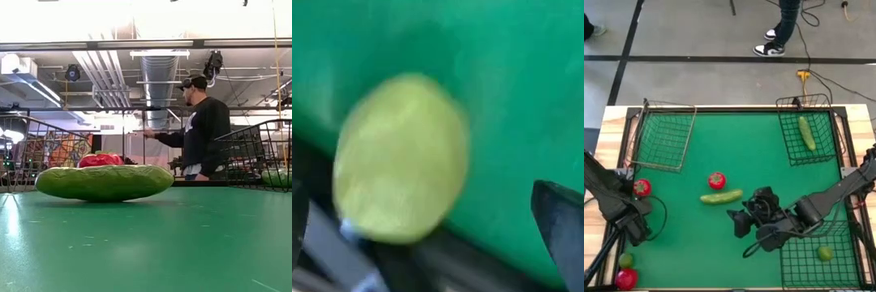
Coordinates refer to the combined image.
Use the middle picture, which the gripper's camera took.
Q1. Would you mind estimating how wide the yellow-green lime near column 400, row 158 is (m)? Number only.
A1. 0.045

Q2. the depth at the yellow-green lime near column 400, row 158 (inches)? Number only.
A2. 3.9

